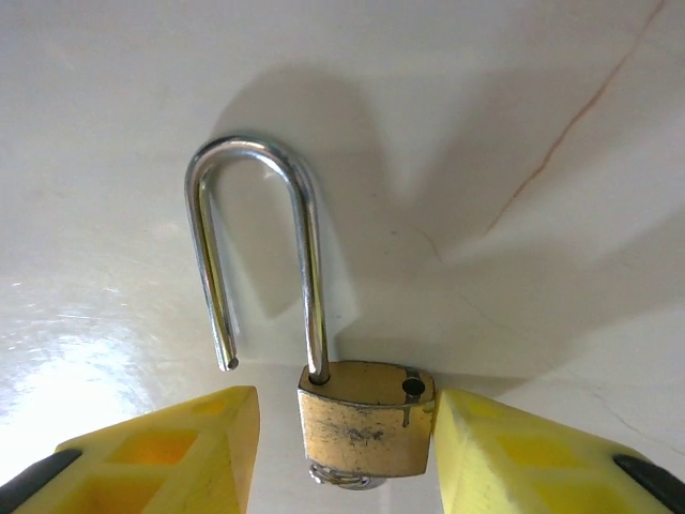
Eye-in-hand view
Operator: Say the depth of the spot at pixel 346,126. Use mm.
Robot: 69 millimeters
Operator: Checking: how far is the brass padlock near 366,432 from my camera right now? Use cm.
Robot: 9.0 centimeters
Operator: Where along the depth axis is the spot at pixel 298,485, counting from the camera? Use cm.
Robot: 13.4 centimeters
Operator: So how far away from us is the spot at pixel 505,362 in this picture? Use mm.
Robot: 93 millimeters
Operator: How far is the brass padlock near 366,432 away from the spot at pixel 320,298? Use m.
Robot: 0.031 meters
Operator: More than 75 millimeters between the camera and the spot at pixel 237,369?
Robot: yes
